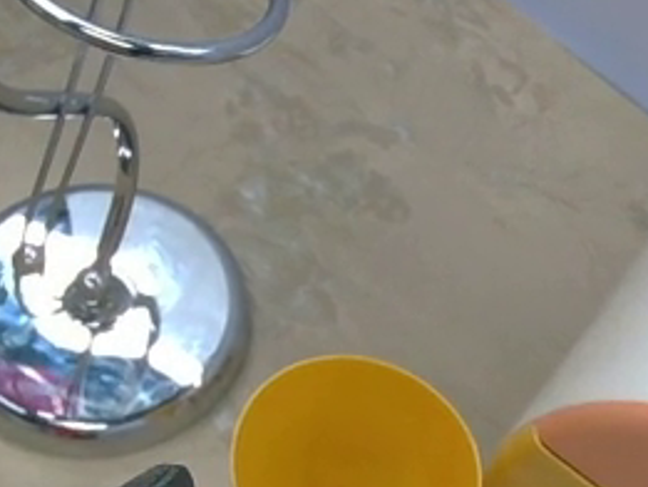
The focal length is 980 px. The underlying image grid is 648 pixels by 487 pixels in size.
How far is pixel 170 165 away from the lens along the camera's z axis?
0.577 metres

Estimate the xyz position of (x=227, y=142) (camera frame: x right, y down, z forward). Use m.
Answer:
(-0.054, -0.056, 0.591)

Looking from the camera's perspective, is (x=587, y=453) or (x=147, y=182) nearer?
(x=587, y=453)

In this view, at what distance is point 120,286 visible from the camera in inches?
19.84

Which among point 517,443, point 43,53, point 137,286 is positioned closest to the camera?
point 517,443

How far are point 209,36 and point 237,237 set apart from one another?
5.75 inches

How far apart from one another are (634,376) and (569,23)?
0.419 metres

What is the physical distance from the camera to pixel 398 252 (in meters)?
0.565

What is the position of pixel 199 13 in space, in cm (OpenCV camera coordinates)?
(-7.4, -13.9, 63.9)

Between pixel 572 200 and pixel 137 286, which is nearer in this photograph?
pixel 137 286

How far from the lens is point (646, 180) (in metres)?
0.617

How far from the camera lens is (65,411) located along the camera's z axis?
18.69 inches

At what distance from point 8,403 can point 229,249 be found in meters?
0.135

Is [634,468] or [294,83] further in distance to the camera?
[294,83]

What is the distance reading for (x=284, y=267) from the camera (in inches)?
21.70

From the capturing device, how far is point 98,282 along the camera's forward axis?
0.494m

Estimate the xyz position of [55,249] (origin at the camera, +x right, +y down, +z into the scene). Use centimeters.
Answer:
(-13.2, 0.5, 51.5)

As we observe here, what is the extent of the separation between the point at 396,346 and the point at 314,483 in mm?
151

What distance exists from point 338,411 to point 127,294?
7.07 inches

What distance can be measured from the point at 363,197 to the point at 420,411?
251 mm

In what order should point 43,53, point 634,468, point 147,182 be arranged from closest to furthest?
1. point 634,468
2. point 147,182
3. point 43,53

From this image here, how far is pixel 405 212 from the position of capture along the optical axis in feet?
1.904

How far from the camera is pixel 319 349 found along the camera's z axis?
1.729 ft
